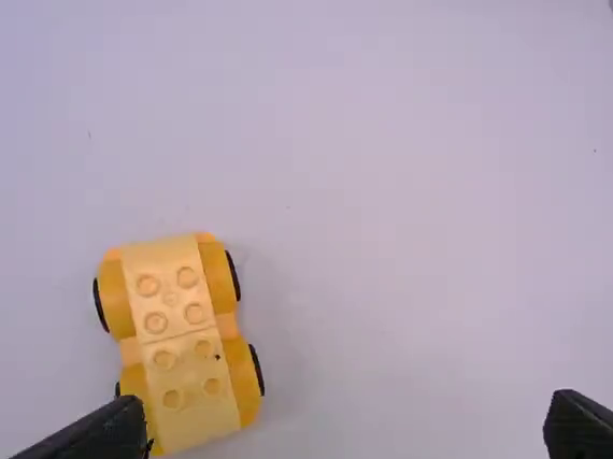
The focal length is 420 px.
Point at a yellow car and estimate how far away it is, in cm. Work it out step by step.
Pixel: (166, 295)
Edges: (153, 242), (203, 442)
Size in pixels = sqrt((203 - 153)^2 + (442 - 242)^2) = 206 px
True size ≈ 8.9 cm
Distance = focal length * true size / size in pixels = 420 * 8.9 / 206 = 18.1 cm
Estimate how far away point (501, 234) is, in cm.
28.8
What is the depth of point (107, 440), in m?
0.080
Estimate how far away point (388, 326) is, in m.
0.248
